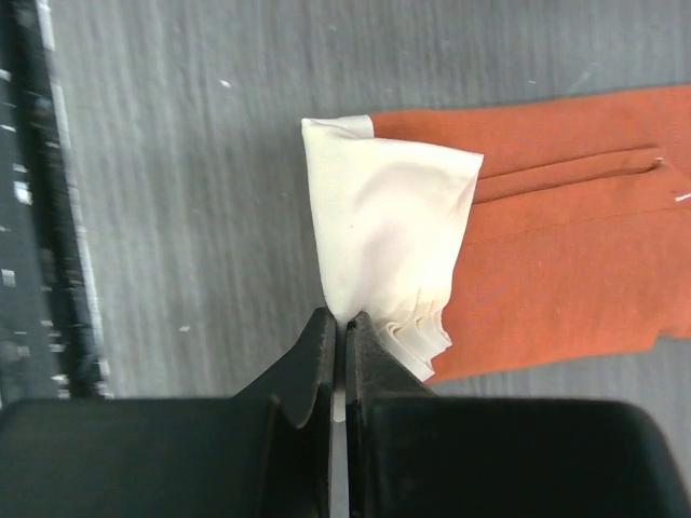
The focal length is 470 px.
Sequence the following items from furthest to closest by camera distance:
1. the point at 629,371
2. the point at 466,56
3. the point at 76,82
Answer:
the point at 629,371 > the point at 466,56 > the point at 76,82

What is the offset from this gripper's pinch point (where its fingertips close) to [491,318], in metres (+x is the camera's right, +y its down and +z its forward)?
(0.054, 0.002, 0.017)

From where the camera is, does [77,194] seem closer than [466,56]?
Yes

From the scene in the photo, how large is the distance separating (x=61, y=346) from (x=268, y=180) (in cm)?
7.9

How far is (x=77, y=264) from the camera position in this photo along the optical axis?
137 millimetres

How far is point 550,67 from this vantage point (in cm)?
17.1

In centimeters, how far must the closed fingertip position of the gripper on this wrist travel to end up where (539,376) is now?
8.8

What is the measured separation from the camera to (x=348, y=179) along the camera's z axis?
0.442ft

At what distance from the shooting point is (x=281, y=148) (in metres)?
0.148

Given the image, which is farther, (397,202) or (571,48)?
(571,48)

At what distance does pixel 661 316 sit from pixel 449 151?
0.387 feet

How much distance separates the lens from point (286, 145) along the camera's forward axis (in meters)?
0.149

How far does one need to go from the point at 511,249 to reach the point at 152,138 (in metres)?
0.124

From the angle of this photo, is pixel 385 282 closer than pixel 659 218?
Yes

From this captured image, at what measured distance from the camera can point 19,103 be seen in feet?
0.424

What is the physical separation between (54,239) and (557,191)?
0.547ft

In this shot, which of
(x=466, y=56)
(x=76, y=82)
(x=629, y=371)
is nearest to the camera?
(x=76, y=82)

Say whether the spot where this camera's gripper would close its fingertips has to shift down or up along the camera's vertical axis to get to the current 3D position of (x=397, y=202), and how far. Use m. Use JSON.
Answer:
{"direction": "up", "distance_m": 0.037}

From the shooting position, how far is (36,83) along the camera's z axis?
0.427ft

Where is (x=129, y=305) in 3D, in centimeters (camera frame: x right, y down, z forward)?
(-6.5, 1.4, 14.0)

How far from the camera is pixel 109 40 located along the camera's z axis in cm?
13.4

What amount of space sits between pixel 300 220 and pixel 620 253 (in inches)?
4.84

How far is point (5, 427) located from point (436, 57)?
0.160m

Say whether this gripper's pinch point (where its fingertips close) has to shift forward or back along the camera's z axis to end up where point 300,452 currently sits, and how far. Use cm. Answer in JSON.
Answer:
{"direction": "back", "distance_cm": 10.0}

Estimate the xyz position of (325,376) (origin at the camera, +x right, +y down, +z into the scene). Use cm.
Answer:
(-0.4, 2.3, 9.3)

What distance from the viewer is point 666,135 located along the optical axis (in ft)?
0.591

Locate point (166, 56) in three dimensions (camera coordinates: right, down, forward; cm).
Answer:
(-5.3, -6.0, 13.8)
